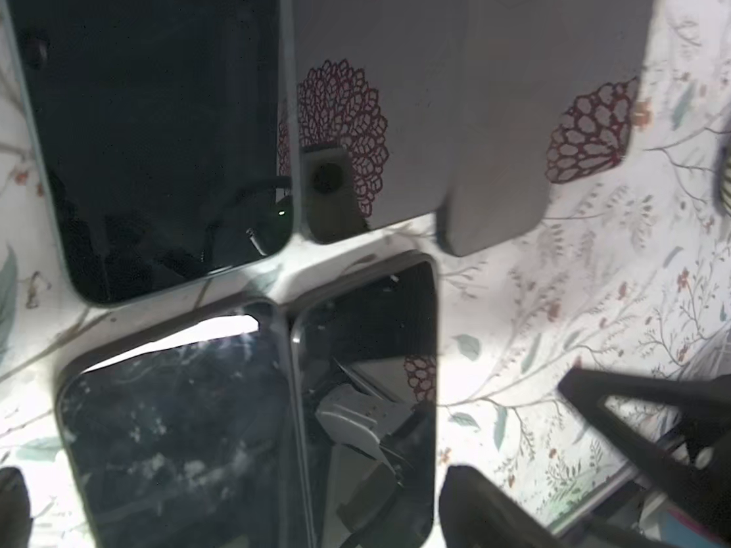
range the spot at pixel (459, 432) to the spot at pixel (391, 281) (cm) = 11.4
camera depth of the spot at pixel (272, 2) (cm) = 11.4
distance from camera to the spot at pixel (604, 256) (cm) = 31.4
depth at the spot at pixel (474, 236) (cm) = 20.6
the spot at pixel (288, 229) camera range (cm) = 13.8
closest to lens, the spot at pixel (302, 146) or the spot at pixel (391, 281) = spot at pixel (302, 146)
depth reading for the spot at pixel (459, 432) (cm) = 25.6
